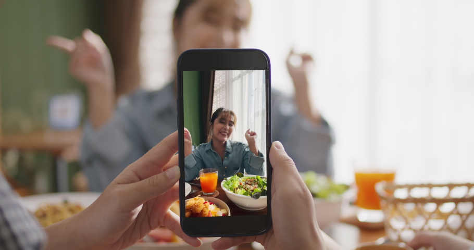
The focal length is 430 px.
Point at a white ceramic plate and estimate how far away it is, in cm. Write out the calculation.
Location: (59, 199)
Endpoints: (20, 201), (99, 195)
Apparent size = √((99 − 20)² + (201 − 195)²) = 79 px
Real size ≈ 15.1 cm
Depth = focal length × real size ÷ apparent size = 430 × 15.1 ÷ 79 = 82.2 cm
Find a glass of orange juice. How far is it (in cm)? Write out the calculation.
Location: (368, 188)
Endpoints: (366, 221), (375, 160)
Apparent size = √((375 − 366)² + (221 − 160)²) = 62 px
Real size ≈ 11.8 cm
Depth = focal length × real size ÷ apparent size = 430 × 11.8 ÷ 62 = 81.8 cm
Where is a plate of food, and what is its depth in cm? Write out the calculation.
Location: (58, 205)
Endpoints: (27, 209), (99, 195)
Apparent size = √((99 − 27)² + (209 − 195)²) = 73 px
Real size ≈ 13.2 cm
Depth = focal length × real size ÷ apparent size = 430 × 13.2 ÷ 73 = 77.8 cm
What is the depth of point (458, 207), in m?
0.613
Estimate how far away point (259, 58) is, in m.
0.515
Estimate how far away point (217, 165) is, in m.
0.506
